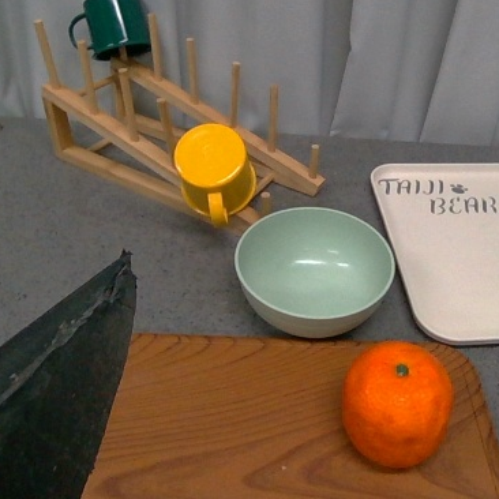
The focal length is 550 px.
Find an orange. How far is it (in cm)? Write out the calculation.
Position in the image: (400, 404)
Edges: (397, 341), (397, 469)
Size in pixels = 469 − 341 = 128 px
True size ≈ 7.8 cm
Depth = focal length × true size / size in pixels = 550 × 7.8 / 128 = 33.5 cm
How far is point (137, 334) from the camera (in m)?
0.437
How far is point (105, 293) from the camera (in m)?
0.086
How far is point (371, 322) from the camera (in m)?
0.477
